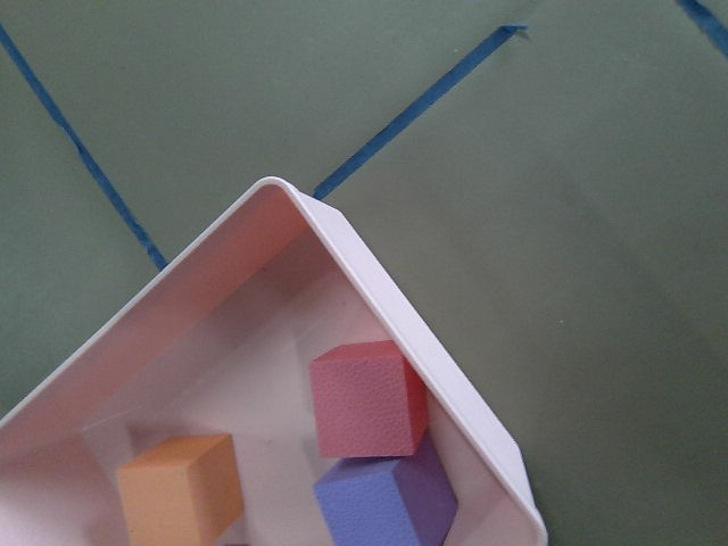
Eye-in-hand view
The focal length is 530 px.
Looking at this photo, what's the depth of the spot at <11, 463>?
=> 0.399 m
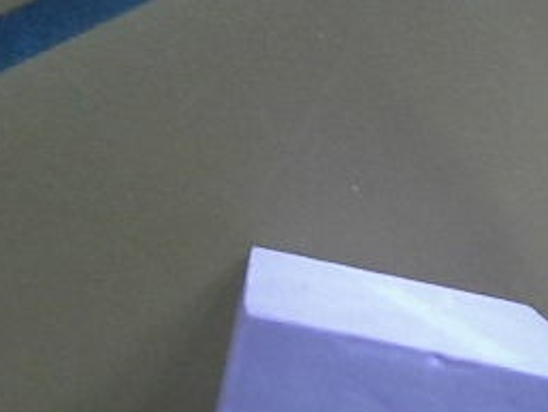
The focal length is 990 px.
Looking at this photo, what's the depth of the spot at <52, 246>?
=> 0.205 m
